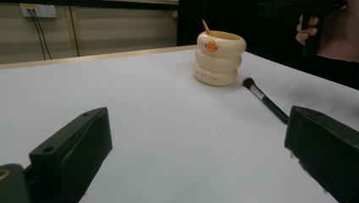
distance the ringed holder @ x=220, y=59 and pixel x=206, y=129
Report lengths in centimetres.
16.2cm
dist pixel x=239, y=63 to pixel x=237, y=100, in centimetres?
8.6cm
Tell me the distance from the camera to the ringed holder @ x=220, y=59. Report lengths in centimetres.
36.4cm
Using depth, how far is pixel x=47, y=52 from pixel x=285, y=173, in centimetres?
157.4cm
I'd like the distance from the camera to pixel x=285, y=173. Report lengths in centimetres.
21.8cm
